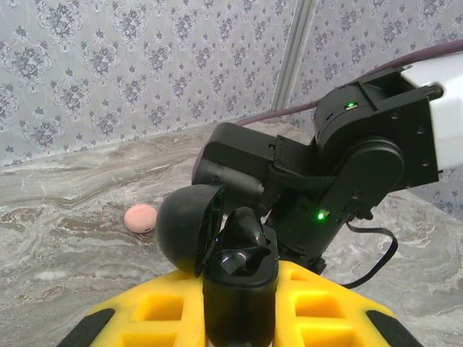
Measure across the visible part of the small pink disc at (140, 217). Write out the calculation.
Physical size: about 4.5 cm
Edges: (140, 204), (140, 233)
Size in pixels = 233 - 204 = 29 px
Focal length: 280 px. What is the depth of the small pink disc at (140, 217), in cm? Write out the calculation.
Distance from the camera = focal length * physical size / size in pixels = 280 * 4.5 / 29 = 43.4 cm
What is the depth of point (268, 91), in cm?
87.6
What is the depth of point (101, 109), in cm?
56.3
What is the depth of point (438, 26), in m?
0.576
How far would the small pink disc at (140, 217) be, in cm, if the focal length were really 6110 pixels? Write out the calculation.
Distance from the camera = focal length * physical size / size in pixels = 6110 * 4.5 / 29 = 948.1 cm
